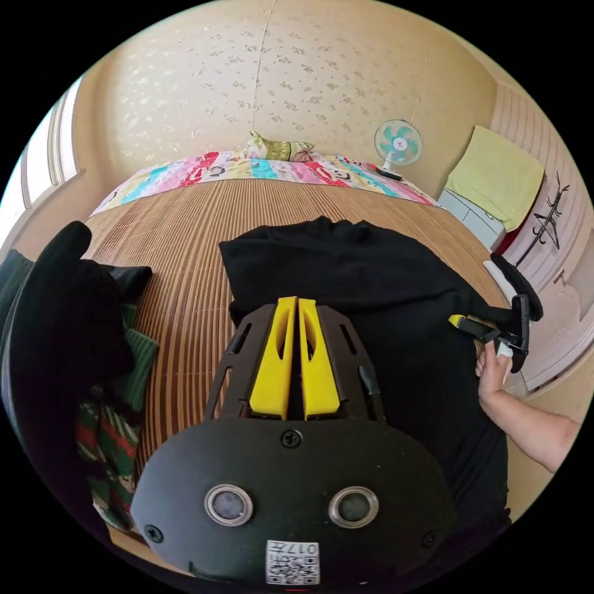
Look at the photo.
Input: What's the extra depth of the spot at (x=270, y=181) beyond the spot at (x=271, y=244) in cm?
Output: About 30 centimeters
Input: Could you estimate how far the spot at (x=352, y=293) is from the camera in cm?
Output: About 29 centimeters
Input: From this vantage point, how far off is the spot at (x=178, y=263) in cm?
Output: About 29 centimeters
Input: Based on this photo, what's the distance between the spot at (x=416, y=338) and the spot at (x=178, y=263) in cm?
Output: About 45 centimeters
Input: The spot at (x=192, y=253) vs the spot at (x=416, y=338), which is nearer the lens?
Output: The spot at (x=416, y=338)
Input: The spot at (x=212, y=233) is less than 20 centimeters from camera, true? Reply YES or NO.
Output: NO
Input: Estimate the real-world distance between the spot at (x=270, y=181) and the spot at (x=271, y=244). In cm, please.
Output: About 49 centimeters
